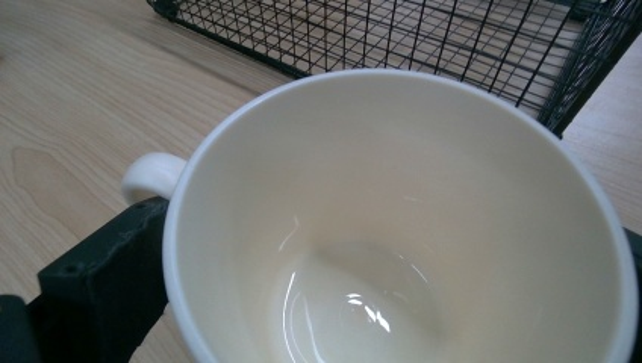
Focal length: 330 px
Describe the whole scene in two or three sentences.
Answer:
A glossy white cup with a handle on its left fills much of the view, seen from above and looking empty. Dark gripper parts show at the left and right edges. Behind the cup, a black wire mesh basket sits on a light wood-grain surface.
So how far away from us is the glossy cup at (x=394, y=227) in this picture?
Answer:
It's about 108 mm away.
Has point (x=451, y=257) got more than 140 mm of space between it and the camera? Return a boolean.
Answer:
false
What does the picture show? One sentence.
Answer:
It shows a close view into a white cup between dark gripper fingers, with a black wire basket behind it on a wood-grain surface.
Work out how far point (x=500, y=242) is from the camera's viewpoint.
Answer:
79 mm or so.
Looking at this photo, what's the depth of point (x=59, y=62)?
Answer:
It's roughly 257 mm from the lens.
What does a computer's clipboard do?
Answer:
It temporarily holds copied or cut data so it can be pasted elsewhere.
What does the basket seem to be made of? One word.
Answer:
Metal
